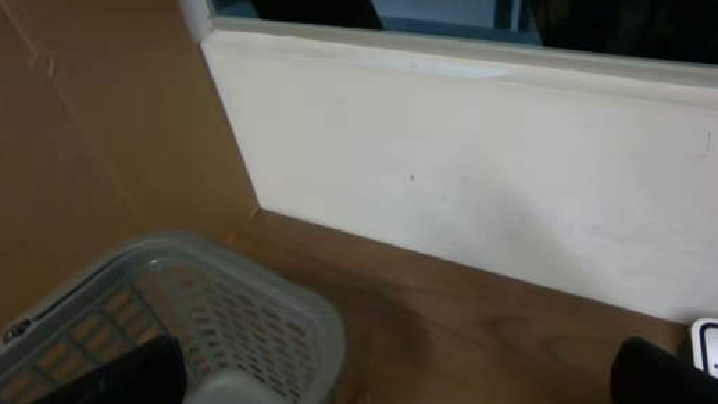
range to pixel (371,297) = 76 cm
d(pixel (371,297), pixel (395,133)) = 28 cm
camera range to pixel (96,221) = 65 cm
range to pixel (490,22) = 54 cm
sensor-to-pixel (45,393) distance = 48 cm
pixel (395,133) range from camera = 66 cm
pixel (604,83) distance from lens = 48 cm
